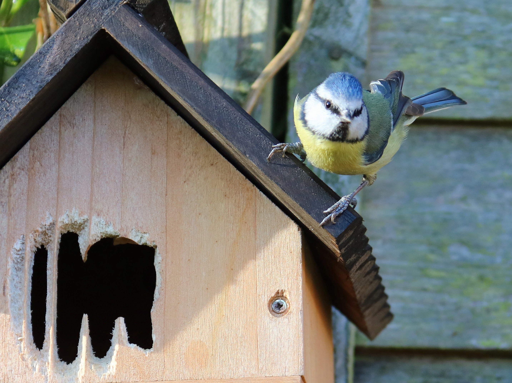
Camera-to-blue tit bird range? approx. 0.402 metres
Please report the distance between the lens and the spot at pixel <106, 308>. approx. 0.400 metres
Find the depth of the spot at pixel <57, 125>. approx. 0.350 metres
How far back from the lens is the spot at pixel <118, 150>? approx. 0.348 metres
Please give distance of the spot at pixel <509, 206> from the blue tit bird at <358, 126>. approx. 0.138 metres
